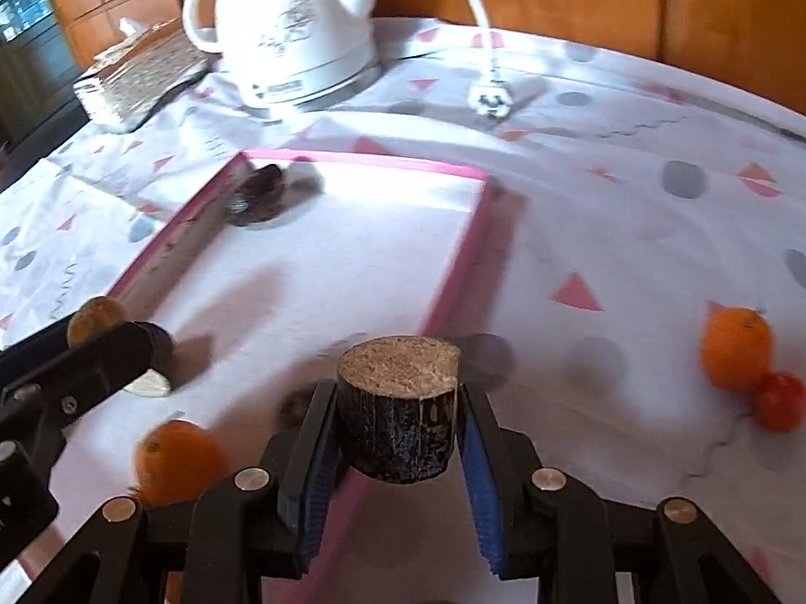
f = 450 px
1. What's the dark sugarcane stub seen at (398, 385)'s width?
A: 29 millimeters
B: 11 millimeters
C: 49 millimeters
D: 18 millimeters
A
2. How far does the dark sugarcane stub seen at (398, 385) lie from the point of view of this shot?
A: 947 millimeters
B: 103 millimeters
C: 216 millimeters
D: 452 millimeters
B
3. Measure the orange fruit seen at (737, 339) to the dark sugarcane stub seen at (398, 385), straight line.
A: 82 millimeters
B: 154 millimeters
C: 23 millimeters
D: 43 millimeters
B
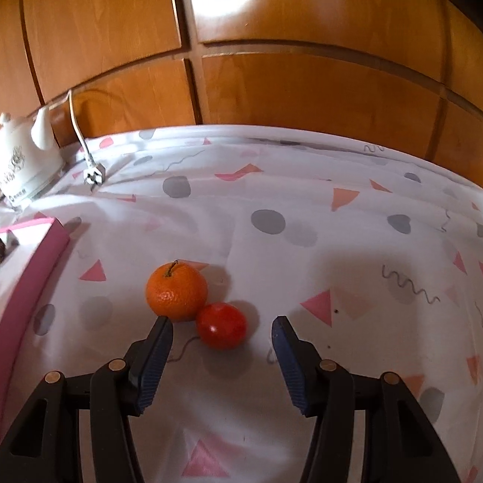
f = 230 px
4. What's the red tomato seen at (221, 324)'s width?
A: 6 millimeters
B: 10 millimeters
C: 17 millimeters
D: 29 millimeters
D
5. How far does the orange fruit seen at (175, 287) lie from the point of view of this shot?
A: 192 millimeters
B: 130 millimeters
B
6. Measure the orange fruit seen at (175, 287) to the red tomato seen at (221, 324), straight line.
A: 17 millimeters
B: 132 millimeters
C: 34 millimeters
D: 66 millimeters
C
